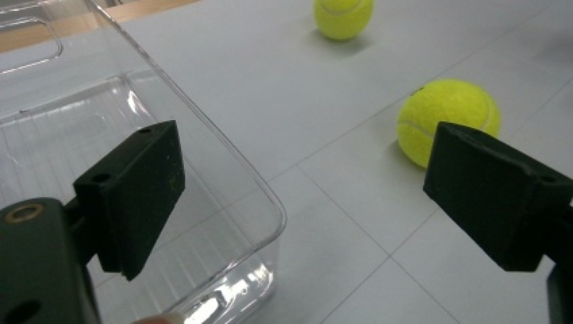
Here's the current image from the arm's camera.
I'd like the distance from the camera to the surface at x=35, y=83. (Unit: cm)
Approximately 27 cm.
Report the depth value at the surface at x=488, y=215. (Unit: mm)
Approximately 75 mm.
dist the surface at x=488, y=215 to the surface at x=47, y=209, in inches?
Approximately 4 in.
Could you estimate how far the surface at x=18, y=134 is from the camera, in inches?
Approximately 9 in.
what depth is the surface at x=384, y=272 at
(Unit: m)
Approximately 0.18 m.
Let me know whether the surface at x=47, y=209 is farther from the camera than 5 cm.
Yes.
